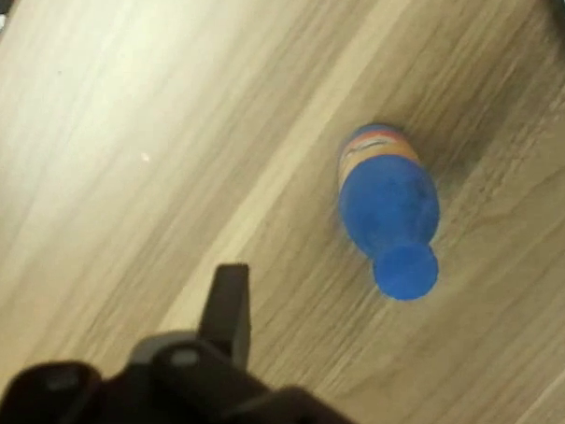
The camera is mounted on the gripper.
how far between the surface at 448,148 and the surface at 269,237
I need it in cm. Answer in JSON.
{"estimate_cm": 8.5}
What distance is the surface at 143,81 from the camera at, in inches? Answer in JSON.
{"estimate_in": 10.9}
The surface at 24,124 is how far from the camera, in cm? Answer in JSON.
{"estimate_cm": 28.8}
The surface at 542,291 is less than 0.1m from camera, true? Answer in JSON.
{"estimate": false}
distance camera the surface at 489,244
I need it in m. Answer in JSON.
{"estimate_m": 0.290}
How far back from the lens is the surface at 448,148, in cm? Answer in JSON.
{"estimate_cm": 27.8}
